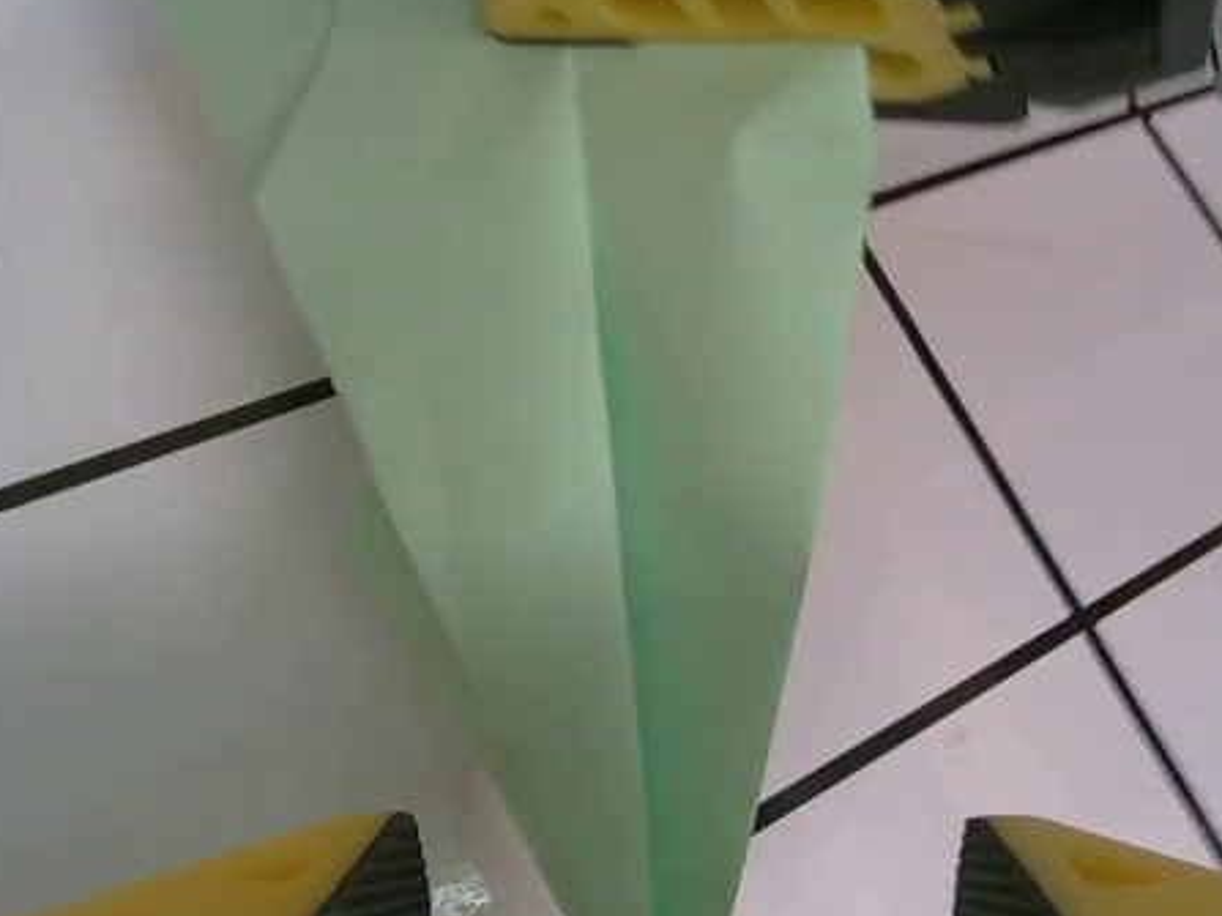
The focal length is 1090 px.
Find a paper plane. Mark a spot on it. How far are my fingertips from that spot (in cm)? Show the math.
Where the fingertips would meet: pixel (691, 865), depth ≈ 9.4 cm
Paper plane: pixel (602, 496), depth ≈ 13.5 cm
Forward = object depth - fingertip depth = 13.5 - 9.4 = 4.1 cm
Right of the fingertips ≈ -1.0 cm
Down from the fingertips ≈ -3.1 cm
Straight-line distance = √(forward² + right² + down²) = √(4.1² + (-1.0)² + (-3.1)²) = 5.2 cm
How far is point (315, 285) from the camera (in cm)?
14.8
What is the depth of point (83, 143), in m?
0.192
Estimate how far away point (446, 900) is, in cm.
16.7
